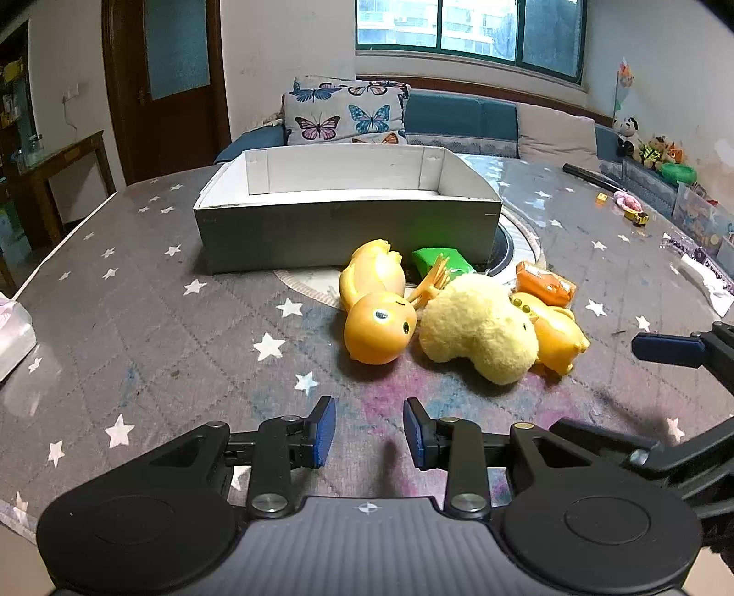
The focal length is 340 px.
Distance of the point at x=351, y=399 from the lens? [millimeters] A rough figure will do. 205 millimetres
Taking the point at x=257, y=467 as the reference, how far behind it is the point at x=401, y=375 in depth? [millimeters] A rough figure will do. 145 millimetres
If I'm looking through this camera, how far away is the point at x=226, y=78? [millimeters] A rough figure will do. 1489 millimetres
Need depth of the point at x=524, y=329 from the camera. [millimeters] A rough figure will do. 191 millimetres
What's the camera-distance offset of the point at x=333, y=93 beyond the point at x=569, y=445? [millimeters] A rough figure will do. 1313 millimetres
